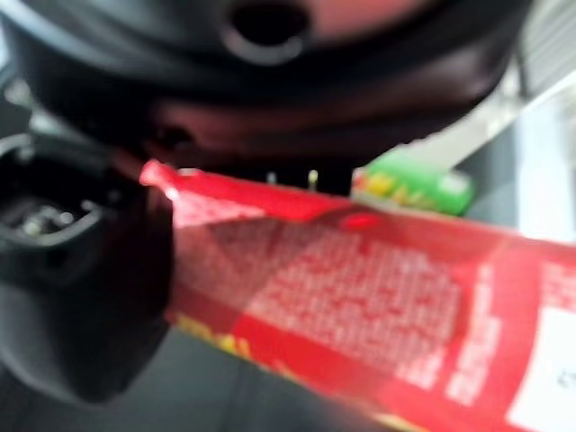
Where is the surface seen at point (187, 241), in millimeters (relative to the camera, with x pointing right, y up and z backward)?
(-33, -5, -89)

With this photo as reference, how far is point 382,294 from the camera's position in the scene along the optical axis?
3.10 inches

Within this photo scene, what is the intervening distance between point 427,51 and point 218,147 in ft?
0.143

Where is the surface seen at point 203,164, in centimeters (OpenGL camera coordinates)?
(-2.3, 1.7, -7.4)

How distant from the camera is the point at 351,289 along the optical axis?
0.080m

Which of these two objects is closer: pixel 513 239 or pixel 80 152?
pixel 80 152

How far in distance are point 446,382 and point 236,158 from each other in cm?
7.8

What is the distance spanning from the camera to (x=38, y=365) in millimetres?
69

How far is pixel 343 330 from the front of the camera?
7.7 centimetres

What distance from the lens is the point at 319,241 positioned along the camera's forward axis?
8.4 centimetres

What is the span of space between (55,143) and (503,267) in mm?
114

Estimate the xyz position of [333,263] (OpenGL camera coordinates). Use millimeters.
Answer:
(14, -12, -83)

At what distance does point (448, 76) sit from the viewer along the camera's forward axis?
0.161 feet

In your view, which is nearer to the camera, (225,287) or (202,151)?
(202,151)

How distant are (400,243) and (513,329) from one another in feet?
0.112

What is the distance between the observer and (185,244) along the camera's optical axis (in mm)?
89

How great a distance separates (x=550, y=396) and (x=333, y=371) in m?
0.051

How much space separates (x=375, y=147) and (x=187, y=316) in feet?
0.256

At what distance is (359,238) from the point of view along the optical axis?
0.266ft

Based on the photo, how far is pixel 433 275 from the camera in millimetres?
78
